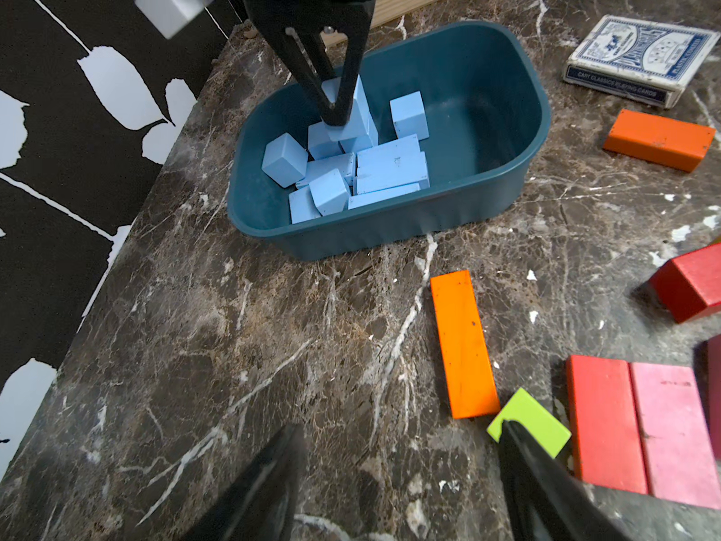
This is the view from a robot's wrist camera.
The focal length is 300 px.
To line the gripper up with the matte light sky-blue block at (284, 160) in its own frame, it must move 0.040m up.
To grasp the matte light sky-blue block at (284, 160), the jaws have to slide left.
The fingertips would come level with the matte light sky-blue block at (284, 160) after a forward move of 0.226m.
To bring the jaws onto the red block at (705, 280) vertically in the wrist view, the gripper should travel 0.005m up.
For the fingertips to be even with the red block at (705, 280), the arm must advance 0.081m.
